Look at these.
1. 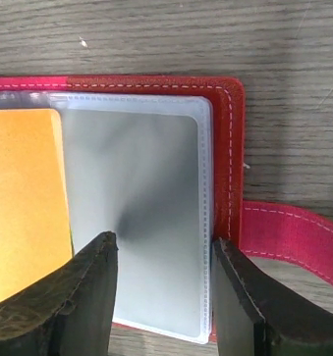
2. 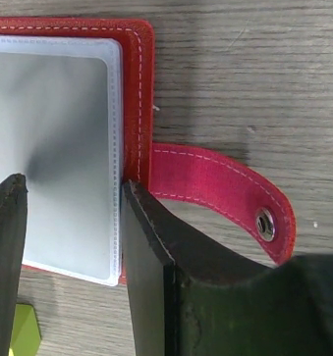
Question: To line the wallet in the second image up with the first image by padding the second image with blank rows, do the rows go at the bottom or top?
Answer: top

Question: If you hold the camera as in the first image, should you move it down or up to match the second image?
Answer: down

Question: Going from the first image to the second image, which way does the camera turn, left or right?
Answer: right

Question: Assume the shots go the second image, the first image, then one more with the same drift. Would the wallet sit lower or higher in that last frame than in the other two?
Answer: lower

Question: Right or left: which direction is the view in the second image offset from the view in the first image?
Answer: right

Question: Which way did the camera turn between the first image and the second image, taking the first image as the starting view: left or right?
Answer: right

